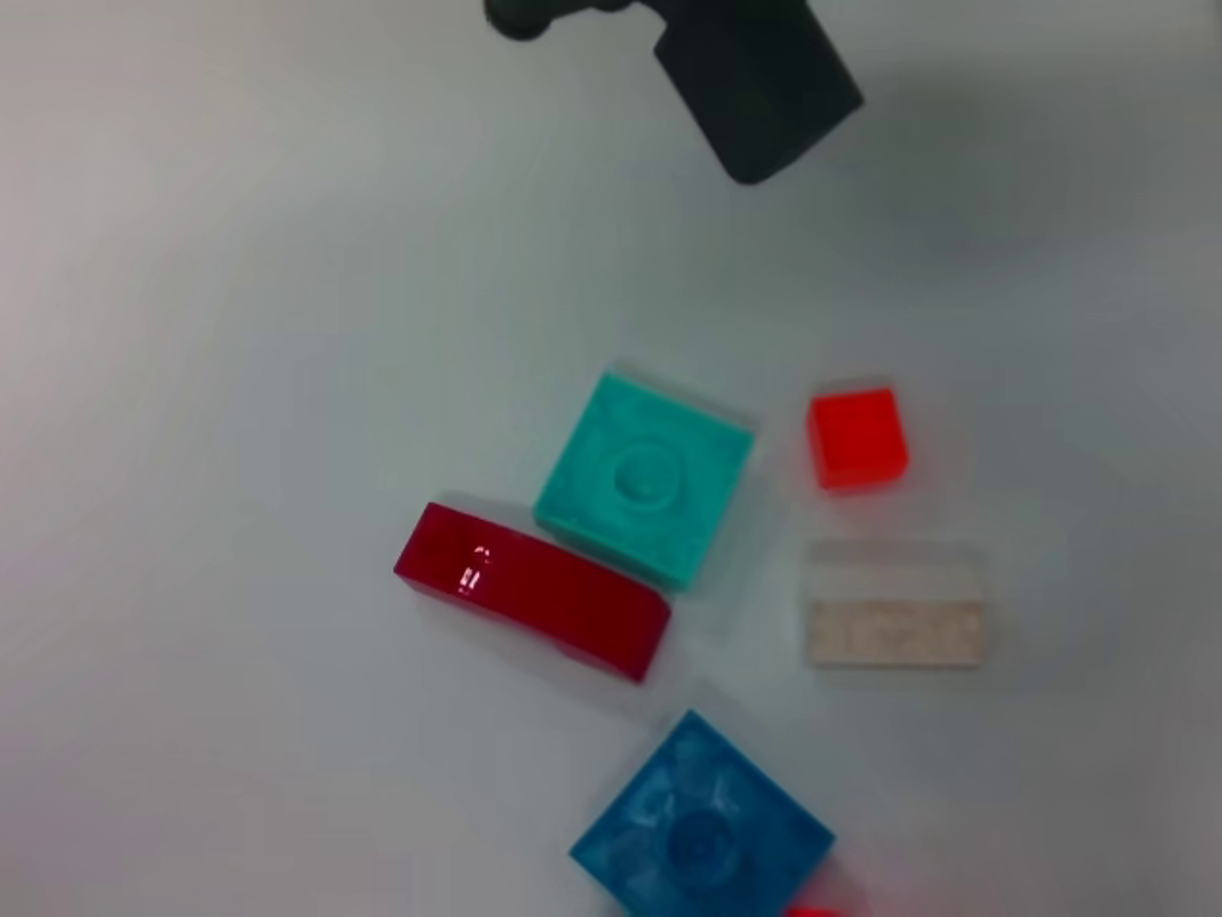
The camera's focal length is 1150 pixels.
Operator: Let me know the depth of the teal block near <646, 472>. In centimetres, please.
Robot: 21.5cm
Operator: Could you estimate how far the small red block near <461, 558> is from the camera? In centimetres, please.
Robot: 21.0cm
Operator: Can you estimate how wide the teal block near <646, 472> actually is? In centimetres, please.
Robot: 3.1cm
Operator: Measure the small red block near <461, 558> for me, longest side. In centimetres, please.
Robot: 4.9cm
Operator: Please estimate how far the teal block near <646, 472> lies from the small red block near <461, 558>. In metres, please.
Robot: 0.037m
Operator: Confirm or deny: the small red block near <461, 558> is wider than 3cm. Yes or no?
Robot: no
